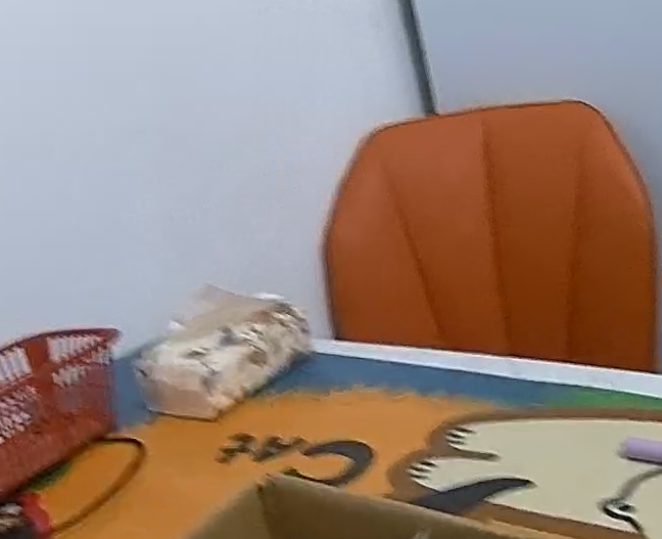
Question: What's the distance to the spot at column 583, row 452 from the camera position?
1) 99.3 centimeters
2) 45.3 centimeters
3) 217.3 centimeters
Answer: 2)

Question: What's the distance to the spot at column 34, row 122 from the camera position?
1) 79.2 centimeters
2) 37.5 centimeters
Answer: 1)

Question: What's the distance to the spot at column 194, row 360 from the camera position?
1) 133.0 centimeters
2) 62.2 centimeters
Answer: 2)

